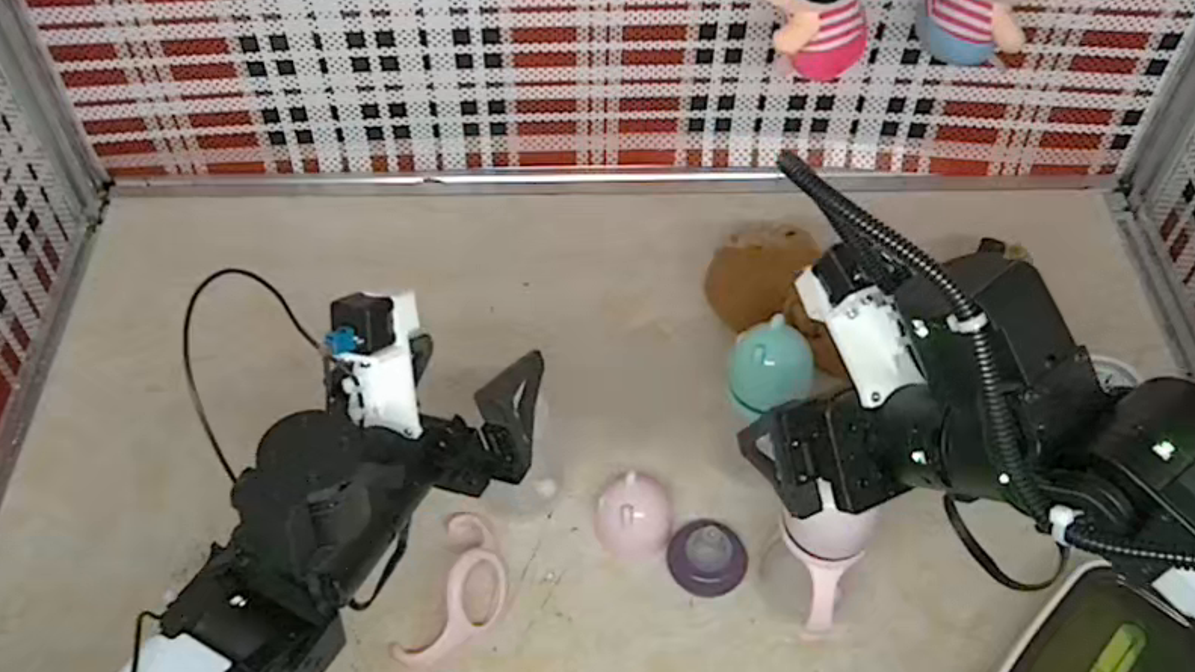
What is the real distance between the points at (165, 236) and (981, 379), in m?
0.974
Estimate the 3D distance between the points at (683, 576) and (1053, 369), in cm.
48.3
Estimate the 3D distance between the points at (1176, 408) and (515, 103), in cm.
85.9
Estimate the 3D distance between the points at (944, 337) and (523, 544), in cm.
52.0
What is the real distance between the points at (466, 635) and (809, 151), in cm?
69.0
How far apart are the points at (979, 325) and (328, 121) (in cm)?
88.9
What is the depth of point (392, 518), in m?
0.669
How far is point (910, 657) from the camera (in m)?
0.911
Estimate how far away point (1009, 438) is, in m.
0.503
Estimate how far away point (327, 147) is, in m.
1.261
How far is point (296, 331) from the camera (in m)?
0.651
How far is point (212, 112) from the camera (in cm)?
121.8
